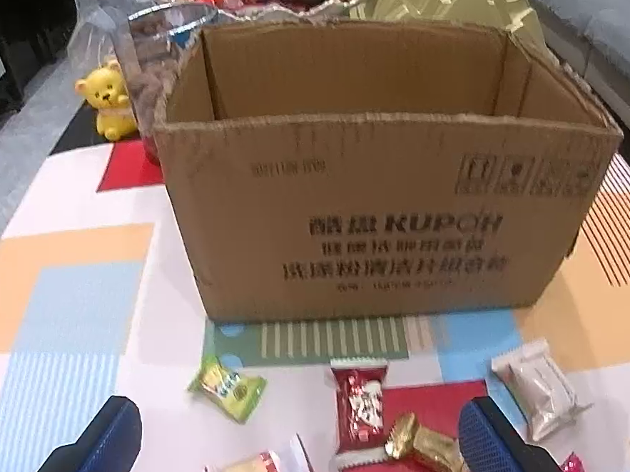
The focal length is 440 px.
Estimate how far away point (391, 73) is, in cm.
28.9
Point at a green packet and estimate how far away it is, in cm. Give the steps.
Pixel: (227, 387)
Endpoints: (198, 375), (257, 404)
Apparent size = sqrt((257 - 198)**2 + (404 - 375)**2) = 66 px
True size ~ 4.0 cm
Depth = focal length * true size / apparent size = 440 * 4.0 / 66 = 26.7 cm
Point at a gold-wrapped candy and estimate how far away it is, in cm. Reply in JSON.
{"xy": [429, 450], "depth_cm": 22.0}
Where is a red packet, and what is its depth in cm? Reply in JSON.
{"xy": [359, 416], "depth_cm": 23.1}
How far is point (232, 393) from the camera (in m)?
0.251
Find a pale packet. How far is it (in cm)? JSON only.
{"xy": [538, 387], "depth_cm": 22.5}
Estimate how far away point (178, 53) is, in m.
0.310
